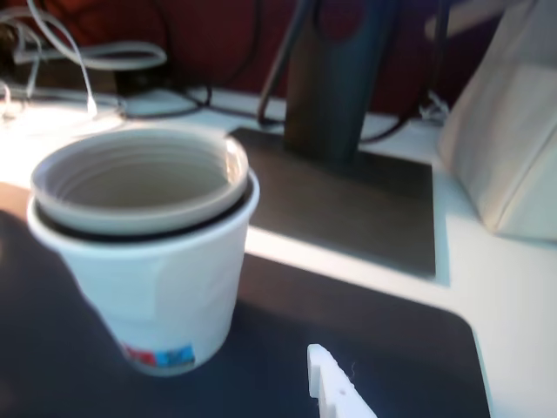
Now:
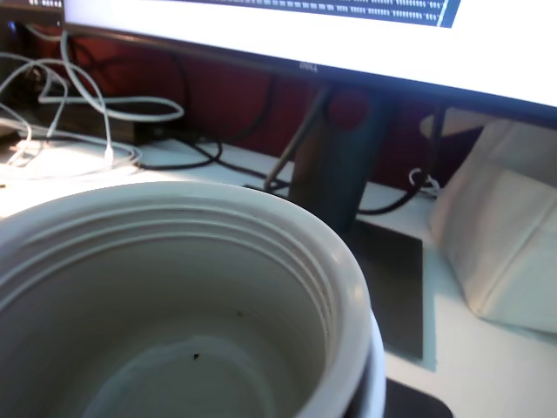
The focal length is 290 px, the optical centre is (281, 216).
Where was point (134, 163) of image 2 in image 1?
[119, 114]
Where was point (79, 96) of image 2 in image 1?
[54, 50]
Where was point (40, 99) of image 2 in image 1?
[15, 60]
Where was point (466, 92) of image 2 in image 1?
out of view
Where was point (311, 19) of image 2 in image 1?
out of view
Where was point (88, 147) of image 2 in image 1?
[71, 104]
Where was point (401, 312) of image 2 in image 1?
[410, 232]
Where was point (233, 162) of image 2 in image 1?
[224, 105]
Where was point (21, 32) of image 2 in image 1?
out of view
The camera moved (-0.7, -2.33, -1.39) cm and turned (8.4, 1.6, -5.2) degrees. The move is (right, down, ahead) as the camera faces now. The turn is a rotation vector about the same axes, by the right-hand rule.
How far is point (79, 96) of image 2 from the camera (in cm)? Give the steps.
In image 1: (54, 50)
Lens distortion: too large to triangulate
Depth ≈ 50.5 cm
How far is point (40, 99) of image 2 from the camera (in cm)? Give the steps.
In image 1: (15, 60)
Lens distortion: too large to triangulate
Depth ≈ 49.1 cm
